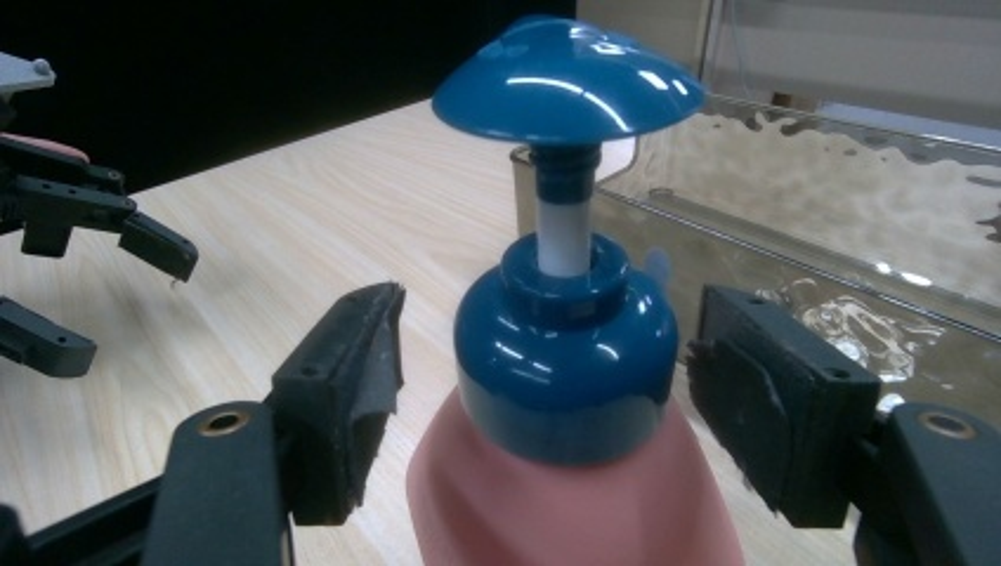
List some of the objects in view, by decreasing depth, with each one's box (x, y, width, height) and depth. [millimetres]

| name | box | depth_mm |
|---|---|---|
| clear plastic container | [593, 97, 408, 327] | 296 |
| pink pump bottle | [406, 17, 338, 549] | 77 |

